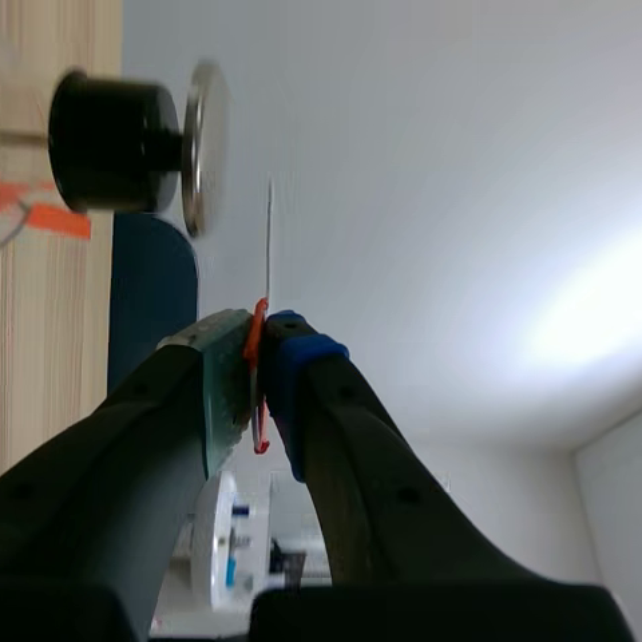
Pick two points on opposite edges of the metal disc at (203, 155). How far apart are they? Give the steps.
Actual size ~ 4.5 cm
Edges: (199, 235), (208, 62)
Size in pixels = sqrt((208 - 199)**2 + (235 - 62)**2) = 173 px
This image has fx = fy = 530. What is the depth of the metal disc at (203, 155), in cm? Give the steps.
Depth = focal length * actual size / size in pixels = 530 * 4.5 / 173 = 13.8 cm
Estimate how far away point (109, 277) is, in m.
0.530
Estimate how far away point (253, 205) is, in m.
1.348
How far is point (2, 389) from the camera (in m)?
0.336
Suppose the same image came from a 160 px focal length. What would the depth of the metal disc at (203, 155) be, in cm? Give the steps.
Depth = focal length * actual size / size in pixels = 160 * 4.5 / 173 = 4.2 cm
